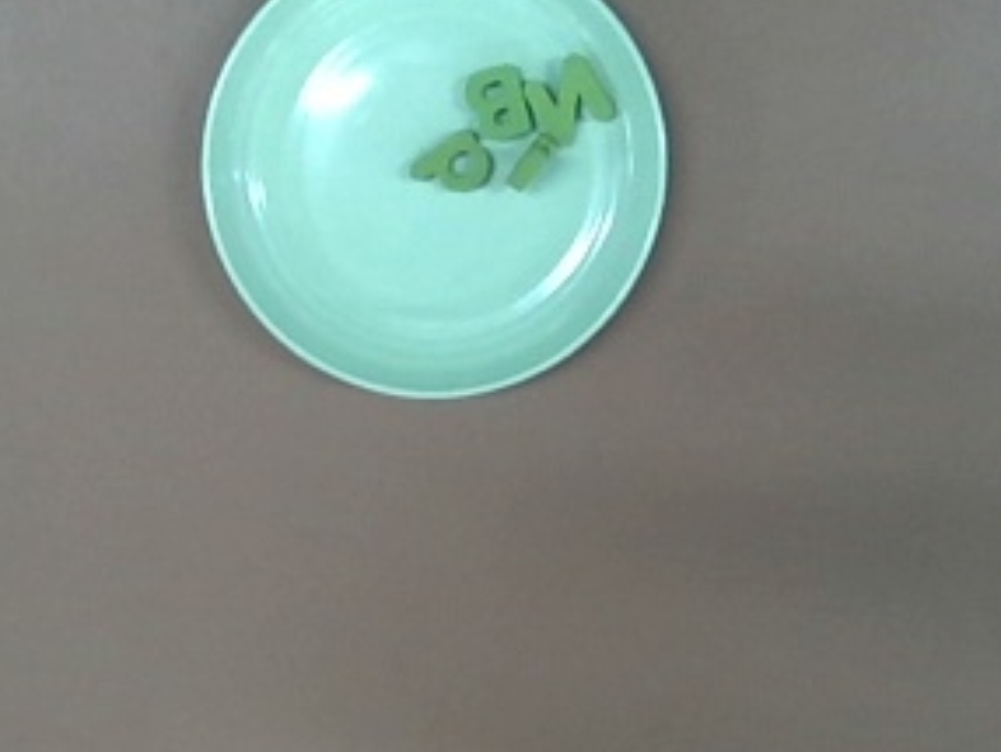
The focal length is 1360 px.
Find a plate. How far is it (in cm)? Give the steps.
Location: (428, 43)
Opposite edges: (204, 164), (666, 164)
Size in the image = 666 - 204 = 462 px
Actual size ≈ 19.9 cm
Distance = focal length × actual size / size in the image = 1360 × 19.9 / 462 = 58.6 cm
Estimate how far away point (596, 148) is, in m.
0.59
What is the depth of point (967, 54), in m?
0.59
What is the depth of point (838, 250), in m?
0.61
